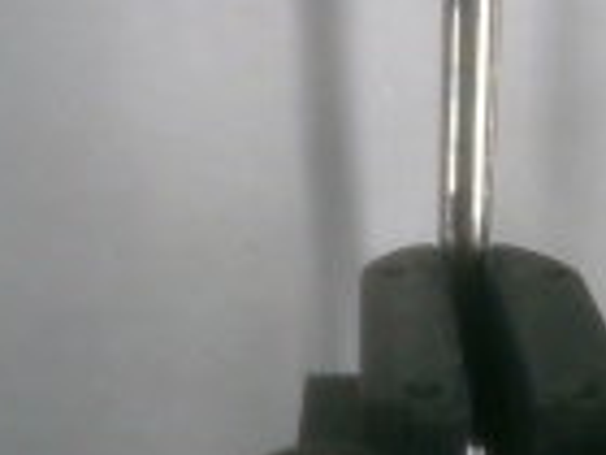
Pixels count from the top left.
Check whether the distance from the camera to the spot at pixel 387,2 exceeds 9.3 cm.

yes

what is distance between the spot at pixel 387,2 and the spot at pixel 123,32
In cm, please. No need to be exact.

4

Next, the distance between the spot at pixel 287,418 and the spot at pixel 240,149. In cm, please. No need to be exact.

4

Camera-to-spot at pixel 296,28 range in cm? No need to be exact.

14

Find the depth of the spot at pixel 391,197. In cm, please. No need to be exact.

14

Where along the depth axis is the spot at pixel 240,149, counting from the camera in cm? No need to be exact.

14

